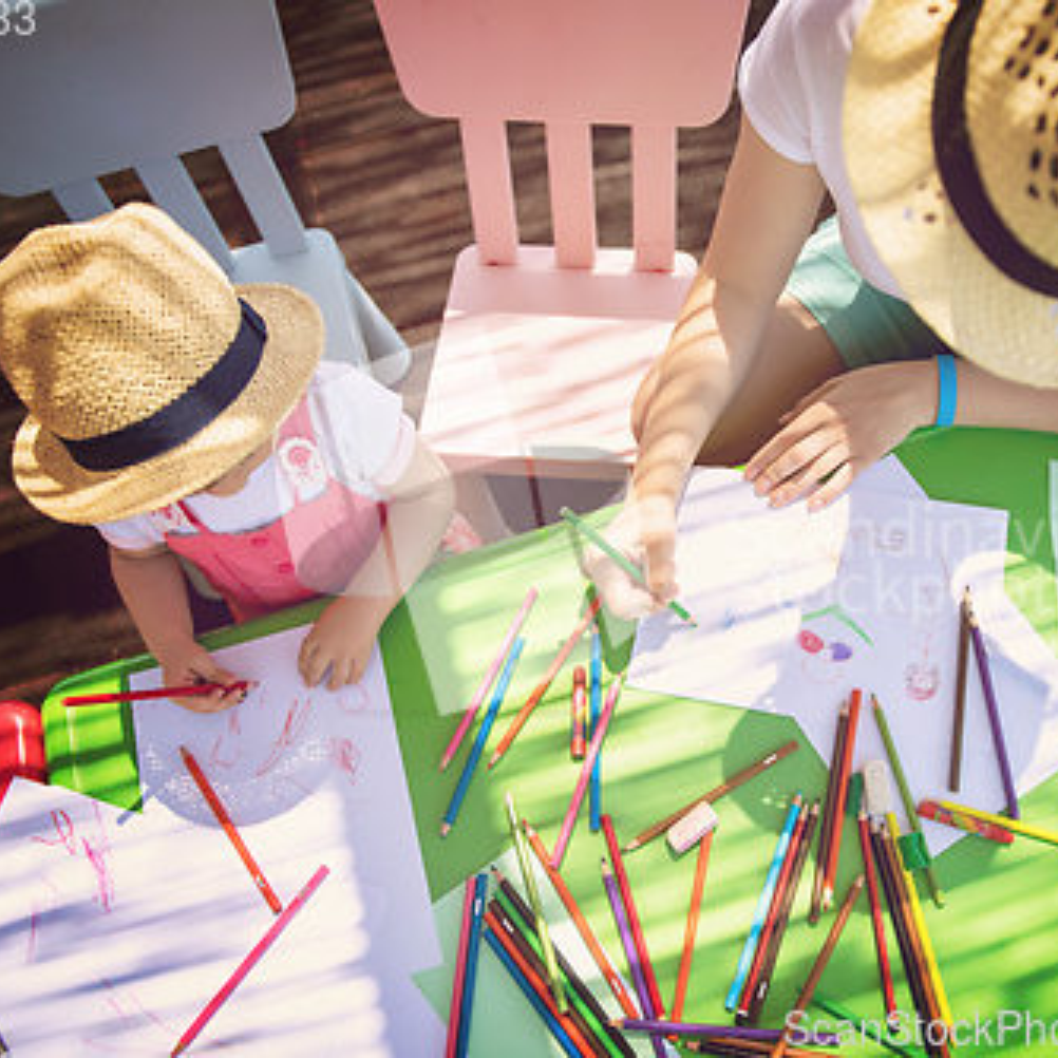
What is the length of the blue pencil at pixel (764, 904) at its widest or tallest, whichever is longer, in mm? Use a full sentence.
Physically, the blue pencil at pixel (764, 904) is about 169 millimeters in length.

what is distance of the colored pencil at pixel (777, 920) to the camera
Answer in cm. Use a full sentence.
From the viewpoint of this photo, the colored pencil at pixel (777, 920) is 76.4 centimeters away.

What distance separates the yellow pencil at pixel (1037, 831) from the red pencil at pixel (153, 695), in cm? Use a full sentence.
Going straight from the yellow pencil at pixel (1037, 831) to the red pencil at pixel (153, 695) covers 71.3 centimeters.

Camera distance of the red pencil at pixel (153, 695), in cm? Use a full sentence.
Measured from the camera, the red pencil at pixel (153, 695) is 81.9 centimeters away.

